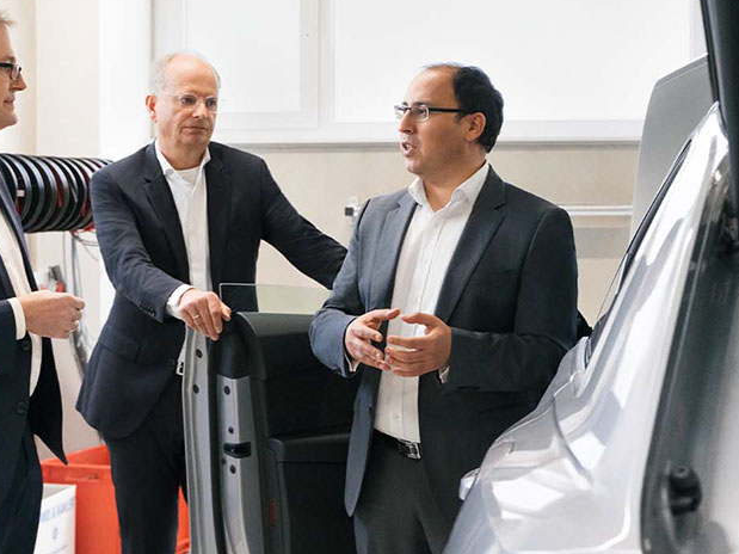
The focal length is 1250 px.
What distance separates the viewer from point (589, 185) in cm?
479

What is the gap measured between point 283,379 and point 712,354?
1328mm

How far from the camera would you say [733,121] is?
1.07 meters

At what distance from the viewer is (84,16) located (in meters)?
4.65

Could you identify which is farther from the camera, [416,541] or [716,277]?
[416,541]

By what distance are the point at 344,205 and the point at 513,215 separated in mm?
2672

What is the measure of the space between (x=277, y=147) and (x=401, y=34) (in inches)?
26.5

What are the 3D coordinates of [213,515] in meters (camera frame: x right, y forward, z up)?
(-0.30, 2.42, -0.46)

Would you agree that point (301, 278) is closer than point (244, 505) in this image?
No

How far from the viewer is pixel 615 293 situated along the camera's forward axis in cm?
161

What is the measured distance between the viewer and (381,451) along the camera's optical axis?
2313 millimetres

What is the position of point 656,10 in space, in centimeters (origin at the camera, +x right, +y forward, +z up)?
(111, 487, 103)

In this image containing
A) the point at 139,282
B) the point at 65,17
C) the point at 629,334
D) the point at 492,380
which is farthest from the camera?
the point at 65,17

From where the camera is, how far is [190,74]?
2776mm

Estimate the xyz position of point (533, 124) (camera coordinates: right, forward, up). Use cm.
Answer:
(64, 492, 60)

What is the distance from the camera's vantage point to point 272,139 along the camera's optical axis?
197 inches

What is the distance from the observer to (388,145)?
4.92 m

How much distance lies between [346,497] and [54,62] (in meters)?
2.85

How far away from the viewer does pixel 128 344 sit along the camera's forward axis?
8.88 ft

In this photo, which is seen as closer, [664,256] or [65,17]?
[664,256]

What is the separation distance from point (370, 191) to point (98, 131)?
1060mm

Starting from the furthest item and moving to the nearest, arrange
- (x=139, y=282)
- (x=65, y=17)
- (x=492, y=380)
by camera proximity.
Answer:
(x=65, y=17), (x=139, y=282), (x=492, y=380)

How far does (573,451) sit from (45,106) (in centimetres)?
383
